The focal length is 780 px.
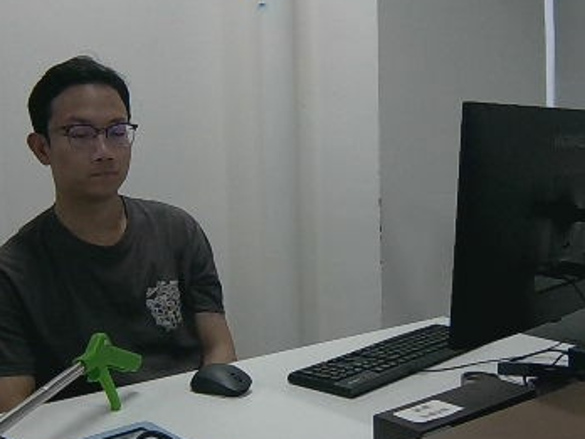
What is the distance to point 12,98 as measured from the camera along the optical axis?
2.369 metres

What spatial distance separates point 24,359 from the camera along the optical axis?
1.414 meters

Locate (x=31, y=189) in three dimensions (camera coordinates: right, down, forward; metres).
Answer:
(-0.786, -0.093, 2.413)

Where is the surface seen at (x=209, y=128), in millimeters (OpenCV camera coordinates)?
(-286, -314, 2712)

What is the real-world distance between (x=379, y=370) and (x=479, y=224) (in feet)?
1.305

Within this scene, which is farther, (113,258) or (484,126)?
(113,258)

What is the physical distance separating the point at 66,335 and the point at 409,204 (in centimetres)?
128.0

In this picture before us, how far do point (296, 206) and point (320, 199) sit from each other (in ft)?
0.329

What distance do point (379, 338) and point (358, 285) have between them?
0.870 metres

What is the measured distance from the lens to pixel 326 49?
8.186 feet

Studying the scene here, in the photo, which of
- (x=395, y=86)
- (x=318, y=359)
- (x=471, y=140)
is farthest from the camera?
(x=395, y=86)

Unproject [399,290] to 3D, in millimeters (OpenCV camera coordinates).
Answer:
(335, 221, 2435)

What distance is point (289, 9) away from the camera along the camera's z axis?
8.317ft

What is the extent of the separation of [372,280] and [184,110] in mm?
866

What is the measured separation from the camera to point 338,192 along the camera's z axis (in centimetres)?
249.0

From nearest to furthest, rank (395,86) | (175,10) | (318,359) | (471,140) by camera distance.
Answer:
1. (471,140)
2. (318,359)
3. (395,86)
4. (175,10)

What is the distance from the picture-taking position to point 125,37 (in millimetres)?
2542

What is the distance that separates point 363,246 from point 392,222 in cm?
11.6

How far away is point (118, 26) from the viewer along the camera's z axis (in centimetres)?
252.6

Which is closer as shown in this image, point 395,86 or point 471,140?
point 471,140

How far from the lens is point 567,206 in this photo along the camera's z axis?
116.1 cm

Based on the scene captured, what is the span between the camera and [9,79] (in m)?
2.360

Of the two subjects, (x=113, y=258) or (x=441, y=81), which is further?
(x=441, y=81)
